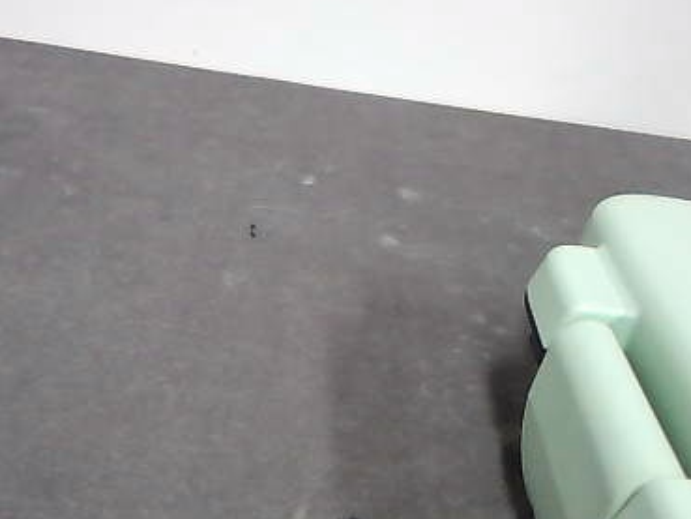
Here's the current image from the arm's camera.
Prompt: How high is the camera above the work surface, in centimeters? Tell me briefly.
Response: It's 20.7 cm up.

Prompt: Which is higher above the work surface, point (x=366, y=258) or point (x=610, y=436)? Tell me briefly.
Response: It's point (x=610, y=436).

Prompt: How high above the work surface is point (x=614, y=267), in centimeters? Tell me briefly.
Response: It's 8.2 cm up.

